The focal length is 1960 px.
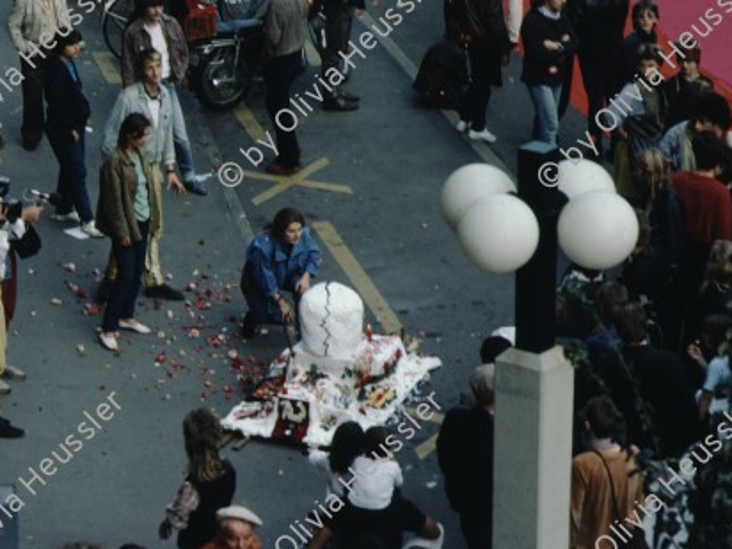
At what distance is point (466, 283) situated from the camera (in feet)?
50.0

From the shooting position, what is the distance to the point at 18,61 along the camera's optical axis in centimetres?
1904

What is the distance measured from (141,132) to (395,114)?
518 cm

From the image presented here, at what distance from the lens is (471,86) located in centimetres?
1764

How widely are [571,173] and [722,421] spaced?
1.43 meters

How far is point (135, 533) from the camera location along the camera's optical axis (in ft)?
39.4

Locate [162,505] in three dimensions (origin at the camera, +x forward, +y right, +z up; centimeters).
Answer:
(1230, -128, -145)

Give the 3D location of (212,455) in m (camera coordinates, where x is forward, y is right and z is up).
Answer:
(10.47, -0.82, -0.97)

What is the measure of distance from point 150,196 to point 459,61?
492 centimetres

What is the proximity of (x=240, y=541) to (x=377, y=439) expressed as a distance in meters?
1.11

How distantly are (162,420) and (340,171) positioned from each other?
4.51m

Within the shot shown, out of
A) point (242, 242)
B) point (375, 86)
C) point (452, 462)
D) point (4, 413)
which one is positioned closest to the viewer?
point (452, 462)

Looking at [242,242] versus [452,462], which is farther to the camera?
[242,242]

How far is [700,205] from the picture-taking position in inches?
519

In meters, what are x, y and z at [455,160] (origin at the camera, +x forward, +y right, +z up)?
(17.48, 0.80, 1.01)

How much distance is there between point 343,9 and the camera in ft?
59.2

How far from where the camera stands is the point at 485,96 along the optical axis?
17.6m

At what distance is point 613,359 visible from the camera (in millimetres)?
9667

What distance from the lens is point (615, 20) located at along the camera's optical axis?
16966 mm

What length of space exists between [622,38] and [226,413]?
19.3 ft

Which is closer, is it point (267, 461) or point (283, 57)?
point (267, 461)

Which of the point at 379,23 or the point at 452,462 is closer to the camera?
the point at 452,462

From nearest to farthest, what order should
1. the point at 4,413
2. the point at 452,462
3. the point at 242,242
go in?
the point at 452,462 < the point at 4,413 < the point at 242,242
